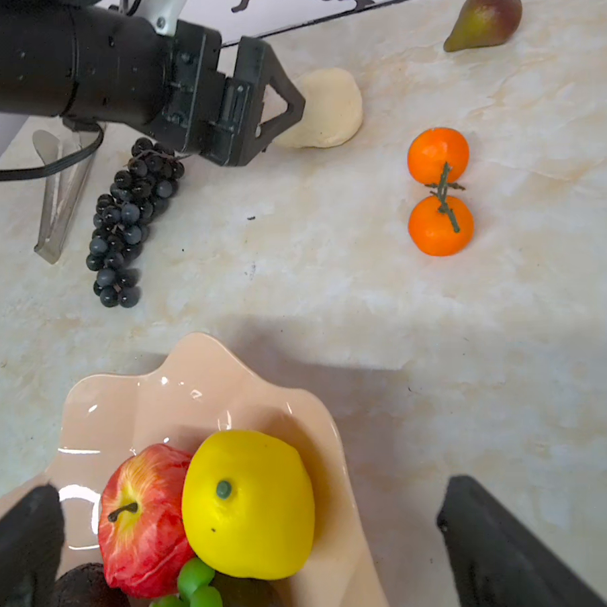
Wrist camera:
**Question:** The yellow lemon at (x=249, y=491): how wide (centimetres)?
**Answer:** roughly 6.1 centimetres

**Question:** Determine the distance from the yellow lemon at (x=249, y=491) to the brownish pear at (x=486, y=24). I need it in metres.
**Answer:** roughly 0.402 metres

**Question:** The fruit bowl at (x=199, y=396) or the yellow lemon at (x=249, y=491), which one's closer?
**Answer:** the yellow lemon

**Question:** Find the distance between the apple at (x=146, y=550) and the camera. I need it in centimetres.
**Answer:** roughly 23.1 centimetres

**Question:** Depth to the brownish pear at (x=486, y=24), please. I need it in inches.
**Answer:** roughly 15.6 inches

